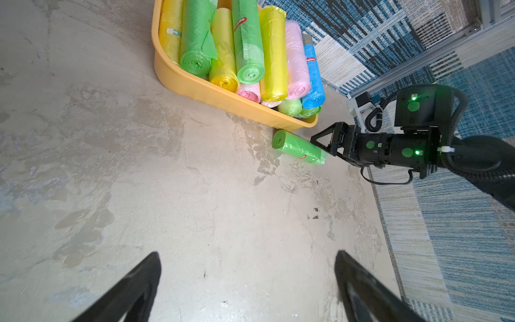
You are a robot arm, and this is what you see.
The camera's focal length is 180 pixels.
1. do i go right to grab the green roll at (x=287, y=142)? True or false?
true
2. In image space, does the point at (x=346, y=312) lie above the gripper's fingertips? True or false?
false
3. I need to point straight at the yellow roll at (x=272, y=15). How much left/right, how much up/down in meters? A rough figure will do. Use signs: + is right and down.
(0.04, -0.15)
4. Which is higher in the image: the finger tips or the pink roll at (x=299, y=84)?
the pink roll at (x=299, y=84)
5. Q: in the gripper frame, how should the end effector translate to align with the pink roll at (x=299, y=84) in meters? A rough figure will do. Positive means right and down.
(0.09, -0.05)
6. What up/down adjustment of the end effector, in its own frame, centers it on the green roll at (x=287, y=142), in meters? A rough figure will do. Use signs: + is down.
0.06
